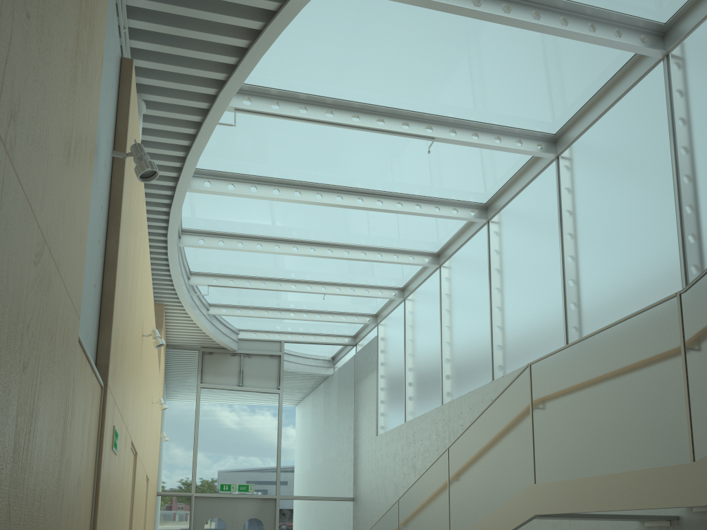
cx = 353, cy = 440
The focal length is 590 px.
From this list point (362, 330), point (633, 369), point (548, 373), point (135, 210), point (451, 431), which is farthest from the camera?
point (362, 330)

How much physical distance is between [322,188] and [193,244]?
2389 millimetres

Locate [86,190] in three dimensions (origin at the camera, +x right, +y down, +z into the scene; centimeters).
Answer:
(-103, -96, 226)

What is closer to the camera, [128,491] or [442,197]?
[128,491]

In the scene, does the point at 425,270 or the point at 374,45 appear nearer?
the point at 374,45

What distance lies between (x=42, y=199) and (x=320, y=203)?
279 inches

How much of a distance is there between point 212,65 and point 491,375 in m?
5.26

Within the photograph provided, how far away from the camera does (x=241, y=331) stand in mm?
14561

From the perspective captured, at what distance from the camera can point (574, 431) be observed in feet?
14.0

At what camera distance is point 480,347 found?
895 cm

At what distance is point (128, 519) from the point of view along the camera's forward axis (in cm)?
579

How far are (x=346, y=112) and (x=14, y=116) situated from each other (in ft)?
19.8

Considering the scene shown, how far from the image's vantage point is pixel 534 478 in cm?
472

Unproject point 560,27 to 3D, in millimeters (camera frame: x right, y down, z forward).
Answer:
(1887, -3773, 5353)

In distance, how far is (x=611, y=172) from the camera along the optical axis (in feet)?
20.9

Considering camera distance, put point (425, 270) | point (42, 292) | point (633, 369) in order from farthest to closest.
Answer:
point (425, 270) → point (633, 369) → point (42, 292)

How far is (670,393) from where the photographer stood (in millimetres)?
3463

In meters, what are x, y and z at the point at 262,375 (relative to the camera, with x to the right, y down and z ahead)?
(-2.28, -1.61, 14.60)

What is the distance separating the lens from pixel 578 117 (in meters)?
6.92

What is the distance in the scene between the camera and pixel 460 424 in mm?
9372

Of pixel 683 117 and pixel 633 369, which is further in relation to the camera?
pixel 683 117

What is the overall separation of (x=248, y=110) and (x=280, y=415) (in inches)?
347

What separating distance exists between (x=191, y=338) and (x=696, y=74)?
35.1ft
